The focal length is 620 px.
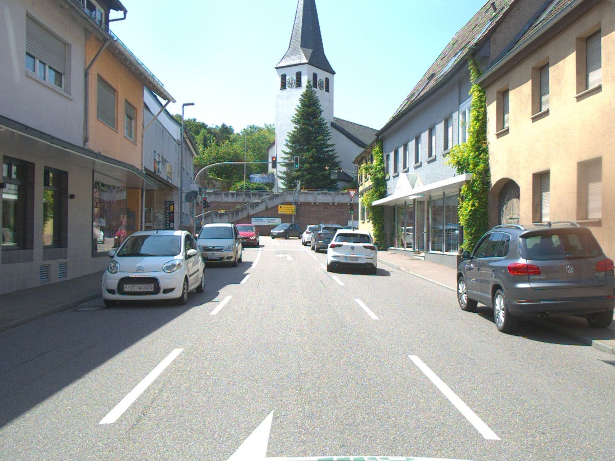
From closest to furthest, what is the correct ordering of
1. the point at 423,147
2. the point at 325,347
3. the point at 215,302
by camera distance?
the point at 325,347 < the point at 215,302 < the point at 423,147

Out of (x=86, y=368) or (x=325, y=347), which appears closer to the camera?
(x=86, y=368)

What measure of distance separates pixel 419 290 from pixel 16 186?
32.7 feet

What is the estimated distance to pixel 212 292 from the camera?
48.7 feet

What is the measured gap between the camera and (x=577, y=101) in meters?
13.6

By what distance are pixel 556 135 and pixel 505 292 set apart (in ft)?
20.1

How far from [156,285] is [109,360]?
502 centimetres

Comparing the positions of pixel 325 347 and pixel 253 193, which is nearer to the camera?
pixel 325 347

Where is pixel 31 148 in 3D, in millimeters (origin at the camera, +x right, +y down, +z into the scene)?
(-6353, -1796, 14588)

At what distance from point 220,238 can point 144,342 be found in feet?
52.1

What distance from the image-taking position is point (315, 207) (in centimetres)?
7486

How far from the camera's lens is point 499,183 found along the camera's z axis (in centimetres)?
1895

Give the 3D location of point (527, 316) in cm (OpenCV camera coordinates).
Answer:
(354, 132, 984)

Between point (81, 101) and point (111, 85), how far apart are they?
3.24m

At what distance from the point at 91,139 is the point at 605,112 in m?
13.7

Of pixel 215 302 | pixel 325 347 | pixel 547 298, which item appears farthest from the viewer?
pixel 215 302

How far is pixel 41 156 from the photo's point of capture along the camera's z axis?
584 inches

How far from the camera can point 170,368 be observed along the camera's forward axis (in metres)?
6.94

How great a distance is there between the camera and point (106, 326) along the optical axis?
9990mm

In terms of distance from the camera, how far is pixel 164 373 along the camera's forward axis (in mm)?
6617

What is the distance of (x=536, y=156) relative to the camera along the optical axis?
1580 cm

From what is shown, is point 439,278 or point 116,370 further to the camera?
point 439,278

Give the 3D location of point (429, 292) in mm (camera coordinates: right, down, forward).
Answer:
(3115, 1507, 15774)
